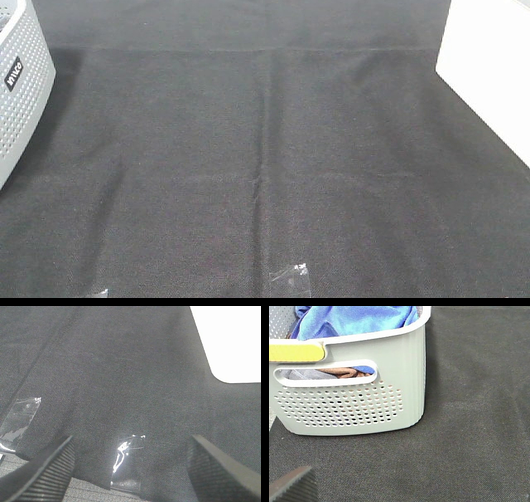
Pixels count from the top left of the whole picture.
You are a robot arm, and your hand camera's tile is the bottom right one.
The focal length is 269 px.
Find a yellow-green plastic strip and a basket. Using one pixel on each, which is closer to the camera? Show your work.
Yellow-green plastic strip: pixel (286, 352), depth ≈ 29.0 cm
Basket: pixel (360, 399), depth ≈ 36.8 cm
Depths: 29.0 < 36.8
Answer: yellow-green plastic strip
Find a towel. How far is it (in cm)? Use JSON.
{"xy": [354, 315], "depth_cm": 52.3}
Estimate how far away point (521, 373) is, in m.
0.532
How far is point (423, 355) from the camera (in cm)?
36.1
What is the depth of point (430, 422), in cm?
45.8
